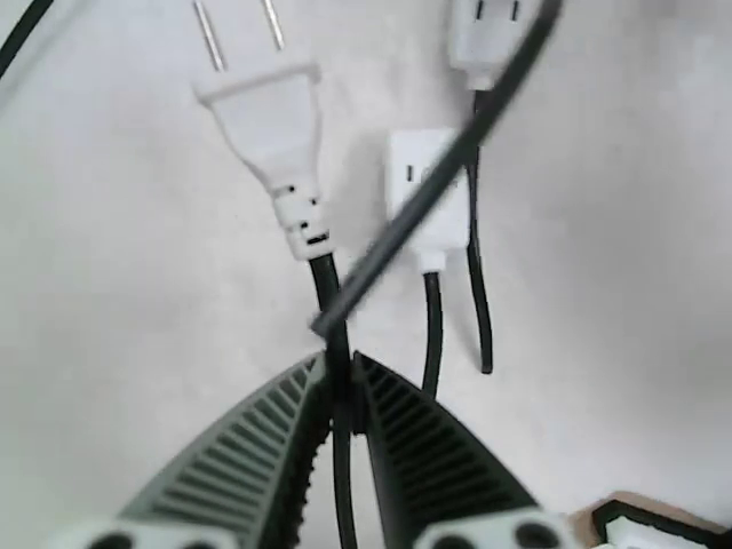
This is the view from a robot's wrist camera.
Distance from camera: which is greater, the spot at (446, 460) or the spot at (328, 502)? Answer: the spot at (328, 502)
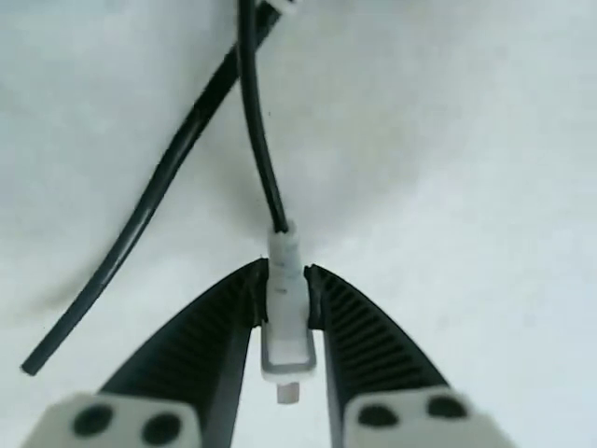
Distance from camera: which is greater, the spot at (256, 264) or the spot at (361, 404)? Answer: the spot at (256, 264)
